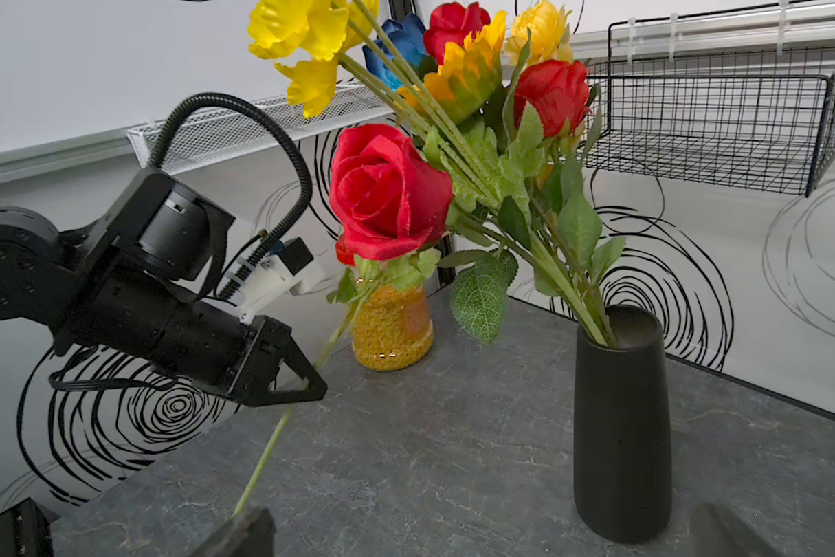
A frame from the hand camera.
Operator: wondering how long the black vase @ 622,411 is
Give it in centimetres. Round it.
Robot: 21cm.
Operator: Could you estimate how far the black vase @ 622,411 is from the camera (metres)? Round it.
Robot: 0.39m.
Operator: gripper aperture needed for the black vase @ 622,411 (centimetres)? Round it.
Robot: 8cm.
